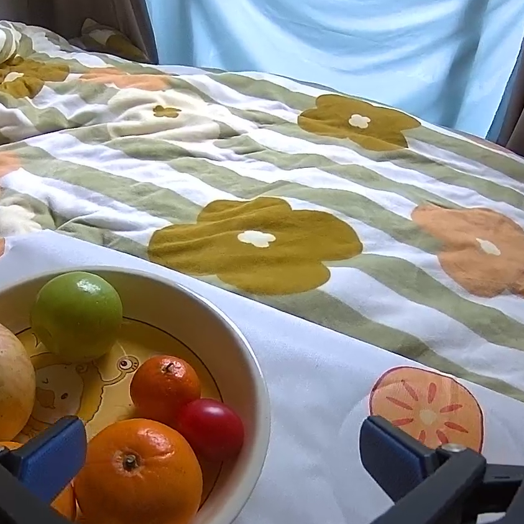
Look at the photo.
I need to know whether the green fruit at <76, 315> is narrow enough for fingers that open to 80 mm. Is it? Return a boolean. true
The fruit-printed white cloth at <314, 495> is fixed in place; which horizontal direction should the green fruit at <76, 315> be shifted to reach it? right
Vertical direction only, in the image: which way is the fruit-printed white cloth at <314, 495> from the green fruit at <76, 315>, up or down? down
